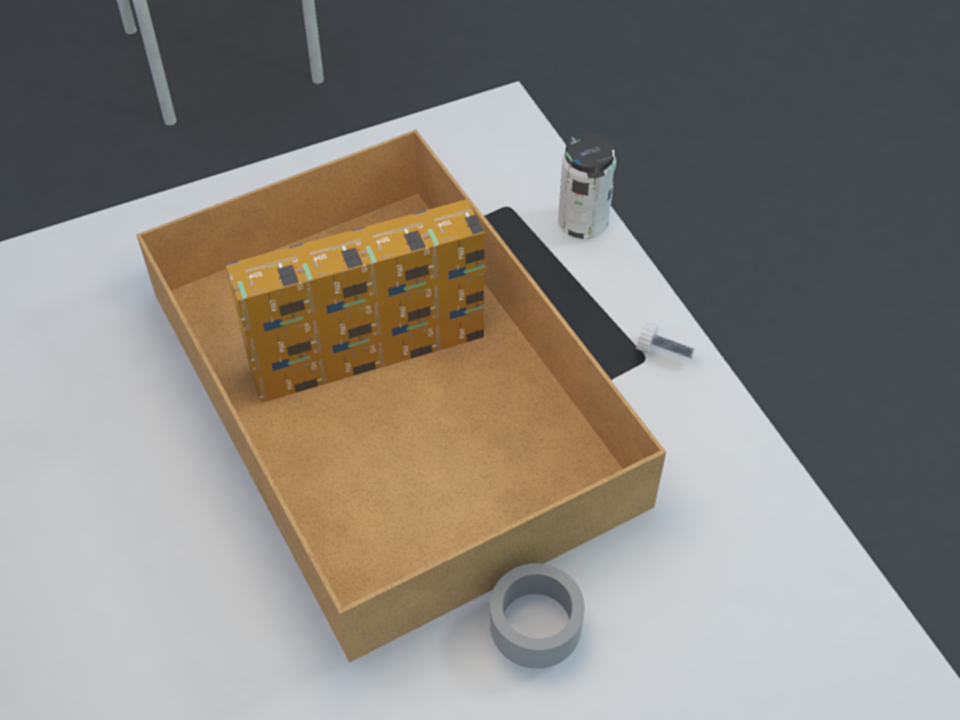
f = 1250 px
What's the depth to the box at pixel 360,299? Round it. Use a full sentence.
The depth of the box at pixel 360,299 is 5 feet.
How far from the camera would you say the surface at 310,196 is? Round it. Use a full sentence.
The range from the camera to the surface at 310,196 is 6 feet.
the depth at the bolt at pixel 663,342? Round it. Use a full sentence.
The distance from the camera to the bolt at pixel 663,342 is 5 feet.
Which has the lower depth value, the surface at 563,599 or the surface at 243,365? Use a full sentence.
Of the surface at 563,599 and the surface at 243,365, the one in front from the camera's view is the surface at 563,599.
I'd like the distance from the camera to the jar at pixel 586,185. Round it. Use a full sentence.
From the viewpoint of this photo, the jar at pixel 586,185 is 5 feet away.
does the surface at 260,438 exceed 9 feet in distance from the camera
no
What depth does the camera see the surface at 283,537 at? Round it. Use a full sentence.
Relative to the camera, the surface at 283,537 sits at a depth of 5 feet.
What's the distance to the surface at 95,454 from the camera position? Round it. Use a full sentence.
The surface at 95,454 lies at roughly 5 feet from the camera.
